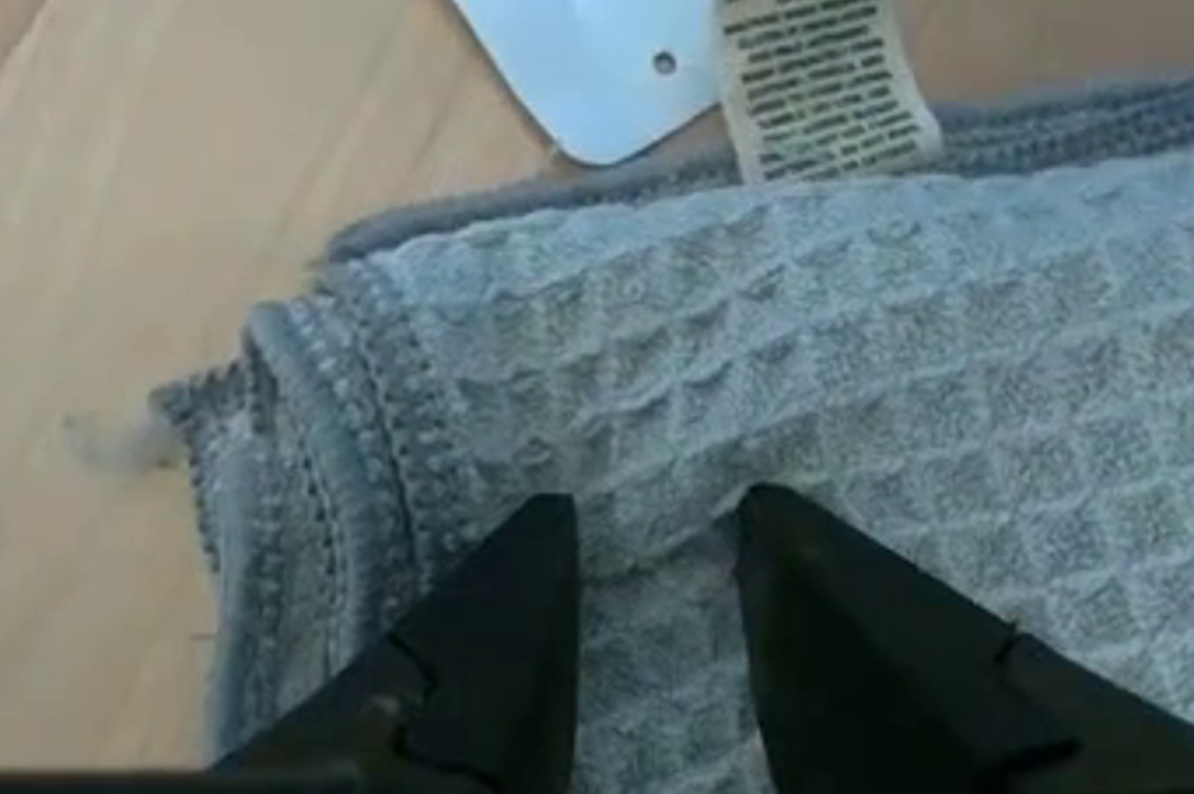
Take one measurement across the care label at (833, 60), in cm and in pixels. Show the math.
Actual size ≈ 2.3 cm
Edges: (724, 84), (902, 46)
Apparent size = √((902 - 724)² + (84 - 46)²) = 182 px
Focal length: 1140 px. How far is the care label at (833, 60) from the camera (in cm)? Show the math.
Depth = focal length × actual size / apparent size = 1140 × 2.3 / 182 = 14.4 cm
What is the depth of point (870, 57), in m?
0.14
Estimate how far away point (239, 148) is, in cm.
13.0
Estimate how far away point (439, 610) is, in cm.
7.8
